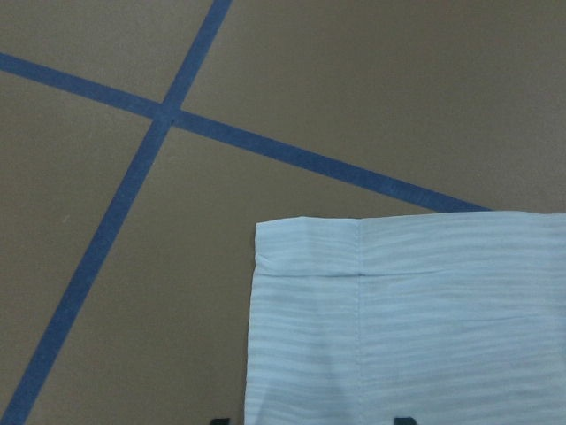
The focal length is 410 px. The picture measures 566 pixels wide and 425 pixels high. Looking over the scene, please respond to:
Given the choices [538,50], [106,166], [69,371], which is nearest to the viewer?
[69,371]

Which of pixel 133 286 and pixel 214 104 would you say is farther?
pixel 214 104

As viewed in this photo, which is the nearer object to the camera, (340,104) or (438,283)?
(438,283)

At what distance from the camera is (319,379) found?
17.0 centimetres

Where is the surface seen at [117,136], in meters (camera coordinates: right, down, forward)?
(-0.083, -0.039, 0.206)

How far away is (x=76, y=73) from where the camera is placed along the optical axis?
21.7 centimetres

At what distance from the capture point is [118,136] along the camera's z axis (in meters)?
0.21

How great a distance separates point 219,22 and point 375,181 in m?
0.12

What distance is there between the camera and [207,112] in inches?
8.31

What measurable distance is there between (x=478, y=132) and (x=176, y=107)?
154mm

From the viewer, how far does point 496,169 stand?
0.663 feet

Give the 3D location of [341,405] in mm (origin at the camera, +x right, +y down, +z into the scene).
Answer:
(24, 77, 166)

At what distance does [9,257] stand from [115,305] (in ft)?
0.18

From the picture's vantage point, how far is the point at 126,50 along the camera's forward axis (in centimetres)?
22.2

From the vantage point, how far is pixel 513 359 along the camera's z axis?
172mm

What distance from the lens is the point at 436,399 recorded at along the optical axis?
0.548ft

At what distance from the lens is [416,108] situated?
0.697ft

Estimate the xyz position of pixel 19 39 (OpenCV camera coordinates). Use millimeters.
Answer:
(-145, -96, 224)

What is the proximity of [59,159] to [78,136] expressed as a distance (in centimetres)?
1.5

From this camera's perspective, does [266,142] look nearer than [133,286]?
No

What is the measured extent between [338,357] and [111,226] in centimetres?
11.8

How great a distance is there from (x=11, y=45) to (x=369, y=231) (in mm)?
216

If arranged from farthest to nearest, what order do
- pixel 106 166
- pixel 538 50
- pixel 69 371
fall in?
pixel 538 50 > pixel 106 166 > pixel 69 371
